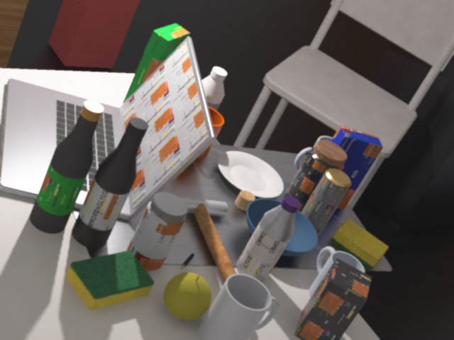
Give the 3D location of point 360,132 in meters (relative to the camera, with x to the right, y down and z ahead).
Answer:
(0.266, -0.074, 1.743)

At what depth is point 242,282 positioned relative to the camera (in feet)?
4.38

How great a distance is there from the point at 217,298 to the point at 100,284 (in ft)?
0.57

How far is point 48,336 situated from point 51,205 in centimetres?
22.5

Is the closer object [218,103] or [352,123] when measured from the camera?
[218,103]

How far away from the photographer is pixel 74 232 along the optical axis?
4.578 ft

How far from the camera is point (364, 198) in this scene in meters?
3.23

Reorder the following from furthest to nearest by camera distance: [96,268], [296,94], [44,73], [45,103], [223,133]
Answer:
[223,133], [296,94], [44,73], [45,103], [96,268]

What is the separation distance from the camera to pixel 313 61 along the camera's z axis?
283.4cm

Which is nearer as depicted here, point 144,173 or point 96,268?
point 96,268

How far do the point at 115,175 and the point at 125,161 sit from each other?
0.03 metres

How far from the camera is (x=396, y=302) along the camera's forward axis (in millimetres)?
2783

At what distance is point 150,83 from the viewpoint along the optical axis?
5.560 ft

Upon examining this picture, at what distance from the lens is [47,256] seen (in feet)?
4.40

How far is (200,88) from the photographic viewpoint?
152.8 cm

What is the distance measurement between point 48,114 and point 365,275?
0.65 metres

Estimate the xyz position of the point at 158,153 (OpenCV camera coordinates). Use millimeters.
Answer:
(-119, -29, 1522)
